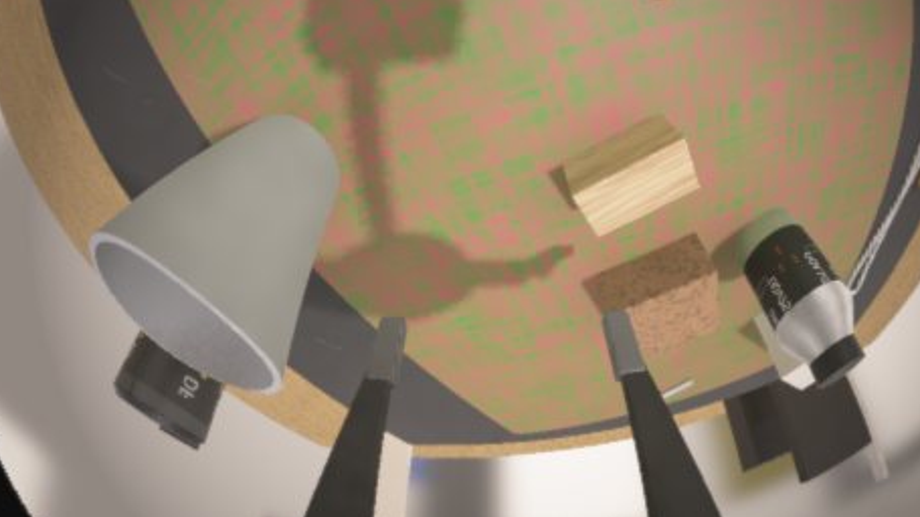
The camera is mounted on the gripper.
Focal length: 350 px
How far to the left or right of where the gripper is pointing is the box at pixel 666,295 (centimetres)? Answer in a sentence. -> The lateral offset of the box at pixel 666,295 from the gripper fingertips is 8.1 centimetres right.
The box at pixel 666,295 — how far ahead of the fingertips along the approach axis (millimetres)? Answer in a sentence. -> The approach-axis offset between the TCP and the box at pixel 666,295 is 19 millimetres.
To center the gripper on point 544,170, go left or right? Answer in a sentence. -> To bring the tool in line with point 544,170, nudge it right.
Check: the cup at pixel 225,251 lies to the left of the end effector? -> Yes
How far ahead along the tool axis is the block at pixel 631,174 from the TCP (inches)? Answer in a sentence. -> The remaining forward travel before the fingers are even with the block at pixel 631,174 is 0.9 inches.
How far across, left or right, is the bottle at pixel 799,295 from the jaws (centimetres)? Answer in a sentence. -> Laterally, the bottle at pixel 799,295 lies away from the gripper tips by 14.3 centimetres right.
